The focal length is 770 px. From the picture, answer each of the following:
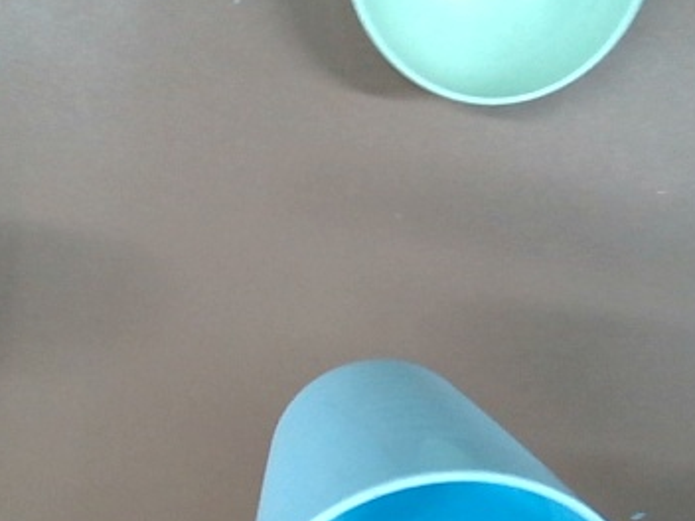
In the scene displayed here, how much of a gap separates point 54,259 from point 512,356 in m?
0.26

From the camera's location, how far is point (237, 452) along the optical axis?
436mm

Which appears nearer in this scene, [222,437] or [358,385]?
[358,385]

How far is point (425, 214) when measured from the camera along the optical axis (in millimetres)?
419

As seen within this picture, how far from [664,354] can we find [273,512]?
1.187ft

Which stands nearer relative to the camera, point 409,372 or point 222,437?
point 409,372

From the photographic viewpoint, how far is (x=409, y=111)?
0.41 metres

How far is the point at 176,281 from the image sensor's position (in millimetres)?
411

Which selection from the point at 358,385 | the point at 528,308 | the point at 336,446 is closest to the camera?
the point at 336,446

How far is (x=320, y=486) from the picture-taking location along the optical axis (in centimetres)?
14.0

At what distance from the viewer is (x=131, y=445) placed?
0.43 m

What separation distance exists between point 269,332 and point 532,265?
0.15m

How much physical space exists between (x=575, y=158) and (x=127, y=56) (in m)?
0.24

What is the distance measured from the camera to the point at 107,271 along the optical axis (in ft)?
1.33

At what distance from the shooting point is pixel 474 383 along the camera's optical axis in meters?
0.44

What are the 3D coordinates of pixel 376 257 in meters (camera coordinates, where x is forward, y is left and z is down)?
(0.421, -0.015, -0.001)

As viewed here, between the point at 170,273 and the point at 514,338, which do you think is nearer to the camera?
the point at 170,273

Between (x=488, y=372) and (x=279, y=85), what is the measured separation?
0.646ft

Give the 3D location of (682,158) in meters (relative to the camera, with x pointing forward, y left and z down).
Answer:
(0.428, -0.179, -0.054)

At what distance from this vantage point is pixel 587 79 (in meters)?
0.41

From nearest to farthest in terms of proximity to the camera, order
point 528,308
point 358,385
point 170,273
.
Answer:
point 358,385
point 170,273
point 528,308

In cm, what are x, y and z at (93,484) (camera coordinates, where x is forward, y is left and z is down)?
(43.0, 14.9, 13.1)

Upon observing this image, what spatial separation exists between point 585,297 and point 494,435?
0.970 ft
